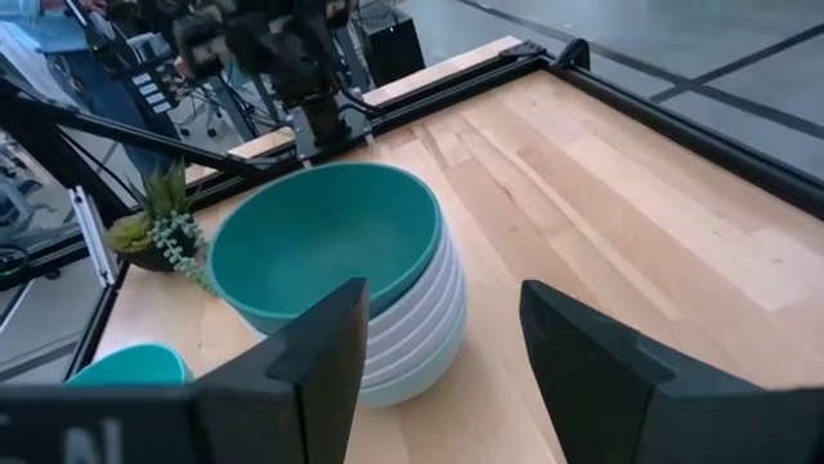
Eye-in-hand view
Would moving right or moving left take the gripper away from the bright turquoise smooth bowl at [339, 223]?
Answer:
right
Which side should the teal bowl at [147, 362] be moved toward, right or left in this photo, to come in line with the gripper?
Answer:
right
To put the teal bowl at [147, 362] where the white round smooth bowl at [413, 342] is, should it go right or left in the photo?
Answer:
right
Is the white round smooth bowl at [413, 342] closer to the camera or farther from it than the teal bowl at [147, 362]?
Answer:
closer
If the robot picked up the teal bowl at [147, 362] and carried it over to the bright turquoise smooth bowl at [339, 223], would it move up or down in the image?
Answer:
up
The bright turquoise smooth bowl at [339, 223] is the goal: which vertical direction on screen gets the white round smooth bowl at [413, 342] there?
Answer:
up
